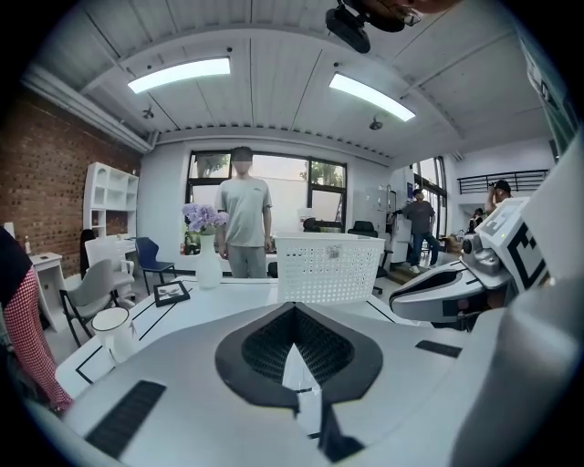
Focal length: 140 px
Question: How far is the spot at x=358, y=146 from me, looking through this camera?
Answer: Approximately 2.67 metres

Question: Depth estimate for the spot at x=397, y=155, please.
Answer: Approximately 2.68 metres

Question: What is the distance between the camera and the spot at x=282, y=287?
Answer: Approximately 0.37 metres

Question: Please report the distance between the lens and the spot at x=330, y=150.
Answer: Approximately 2.69 metres

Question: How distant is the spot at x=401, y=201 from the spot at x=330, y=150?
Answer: Approximately 2.02 metres

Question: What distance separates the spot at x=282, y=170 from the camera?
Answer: Approximately 2.82 metres

